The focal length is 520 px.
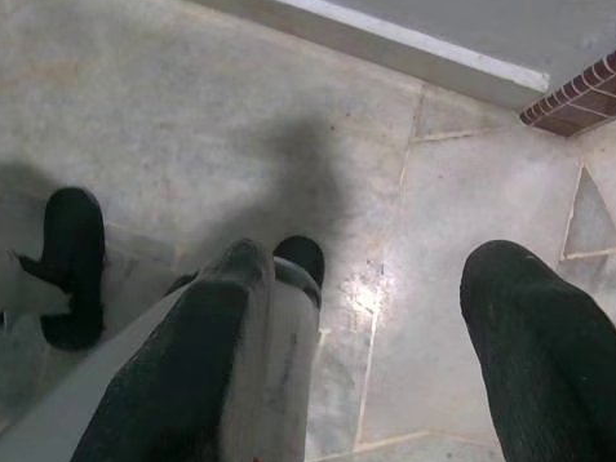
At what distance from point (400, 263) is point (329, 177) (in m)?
0.137

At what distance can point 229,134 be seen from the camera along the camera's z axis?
651 mm

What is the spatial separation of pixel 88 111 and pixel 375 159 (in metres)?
0.362

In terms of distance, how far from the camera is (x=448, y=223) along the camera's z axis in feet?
2.089

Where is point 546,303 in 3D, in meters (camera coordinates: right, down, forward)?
(0.034, 0.010, 0.073)

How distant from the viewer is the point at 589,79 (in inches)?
18.59

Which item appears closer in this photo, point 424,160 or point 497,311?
point 497,311

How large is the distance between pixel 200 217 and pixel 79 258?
15.0 centimetres

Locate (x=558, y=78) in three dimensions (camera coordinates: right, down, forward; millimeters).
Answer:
(253, -155, 520)

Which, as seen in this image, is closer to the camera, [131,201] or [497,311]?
[497,311]

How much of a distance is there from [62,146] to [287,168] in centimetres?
28.3

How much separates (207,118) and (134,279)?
21.9cm

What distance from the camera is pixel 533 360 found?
0.069 meters

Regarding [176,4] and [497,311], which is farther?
[176,4]

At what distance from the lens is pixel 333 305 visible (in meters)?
0.644

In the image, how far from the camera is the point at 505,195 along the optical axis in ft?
2.078

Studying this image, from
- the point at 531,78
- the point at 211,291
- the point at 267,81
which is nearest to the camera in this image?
the point at 211,291

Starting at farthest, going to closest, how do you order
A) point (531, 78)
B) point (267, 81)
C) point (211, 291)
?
point (267, 81)
point (531, 78)
point (211, 291)

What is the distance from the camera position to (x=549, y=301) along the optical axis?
7.3cm

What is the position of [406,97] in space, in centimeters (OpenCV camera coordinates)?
(12.0, -16.4, 63.9)

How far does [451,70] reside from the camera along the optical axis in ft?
1.892

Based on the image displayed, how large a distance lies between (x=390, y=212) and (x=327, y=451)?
305mm

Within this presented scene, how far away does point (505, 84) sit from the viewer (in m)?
0.567
